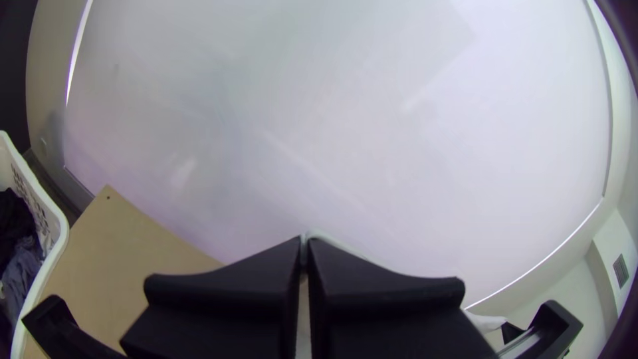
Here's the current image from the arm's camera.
the spot at pixel column 310, row 179 camera depth ... 451mm.
the spot at pixel column 339, row 38 depth from viewpoint ... 293mm.
the spot at pixel column 286, row 213 camera distance ... 511mm.
the spot at pixel column 379, row 251 distance to camera ... 567mm.
excess range of the spot at pixel column 222, row 196 relative to the spot at pixel column 293, row 160 ... 70mm.
the spot at pixel column 497, row 141 z distance from camera ... 347mm.
distance between the spot at pixel column 310, row 179 and the spot at pixel column 293, row 160 ... 53mm.
